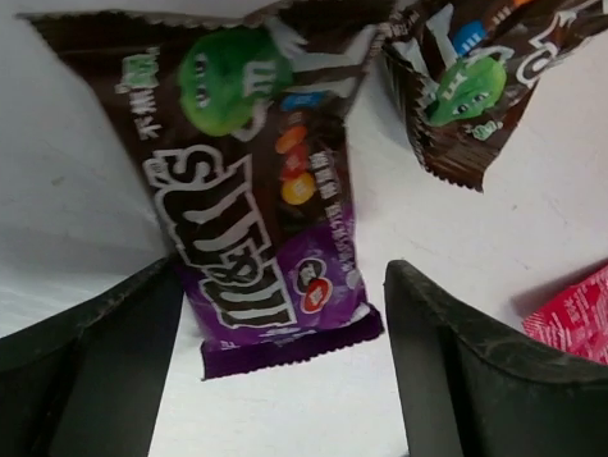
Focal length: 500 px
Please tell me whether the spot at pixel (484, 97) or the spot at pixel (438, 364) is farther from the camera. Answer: spot at pixel (484, 97)
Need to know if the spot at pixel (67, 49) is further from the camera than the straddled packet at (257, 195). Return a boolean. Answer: False
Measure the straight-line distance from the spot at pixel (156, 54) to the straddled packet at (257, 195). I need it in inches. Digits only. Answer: 1.6
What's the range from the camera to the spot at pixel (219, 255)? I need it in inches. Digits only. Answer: 4.8
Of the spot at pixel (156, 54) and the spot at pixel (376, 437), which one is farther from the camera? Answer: spot at pixel (376, 437)
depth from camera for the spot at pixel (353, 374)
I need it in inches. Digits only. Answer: 8.9
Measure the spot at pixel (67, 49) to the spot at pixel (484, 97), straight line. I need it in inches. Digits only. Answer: 3.7
